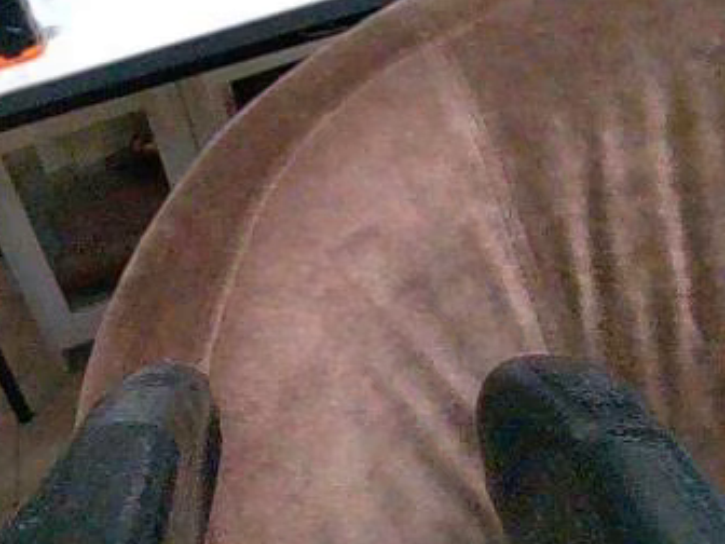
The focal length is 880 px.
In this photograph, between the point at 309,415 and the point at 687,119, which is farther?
the point at 687,119

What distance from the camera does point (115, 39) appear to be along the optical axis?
66.7cm

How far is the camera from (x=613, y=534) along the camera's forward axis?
6.6cm

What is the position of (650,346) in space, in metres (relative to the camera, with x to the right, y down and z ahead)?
(0.180, 0.048, 0.568)

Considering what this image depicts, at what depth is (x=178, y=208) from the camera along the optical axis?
0.529 metres

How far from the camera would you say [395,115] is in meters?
0.544

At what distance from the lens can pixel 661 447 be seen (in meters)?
0.075

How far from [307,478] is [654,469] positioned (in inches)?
15.97

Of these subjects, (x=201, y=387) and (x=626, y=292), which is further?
(x=626, y=292)

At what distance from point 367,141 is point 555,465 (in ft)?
1.525

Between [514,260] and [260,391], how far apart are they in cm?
19.0

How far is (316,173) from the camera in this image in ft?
1.692

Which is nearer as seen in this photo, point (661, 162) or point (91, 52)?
point (661, 162)

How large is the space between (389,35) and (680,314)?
256 mm

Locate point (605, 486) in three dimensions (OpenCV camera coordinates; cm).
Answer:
(1.9, 1.7, 7.0)

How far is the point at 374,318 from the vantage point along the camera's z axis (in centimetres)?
50.5

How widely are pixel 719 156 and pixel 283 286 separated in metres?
0.277

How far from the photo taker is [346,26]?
0.650 meters

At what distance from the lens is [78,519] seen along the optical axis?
6.4cm

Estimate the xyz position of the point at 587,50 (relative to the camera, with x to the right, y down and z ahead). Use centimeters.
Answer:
(13.7, -13.5, 56.0)

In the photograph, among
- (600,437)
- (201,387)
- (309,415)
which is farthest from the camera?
(309,415)

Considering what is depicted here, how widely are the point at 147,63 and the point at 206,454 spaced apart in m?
0.582

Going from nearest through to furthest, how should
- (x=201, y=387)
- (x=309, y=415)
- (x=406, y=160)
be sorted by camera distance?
(x=201, y=387), (x=309, y=415), (x=406, y=160)
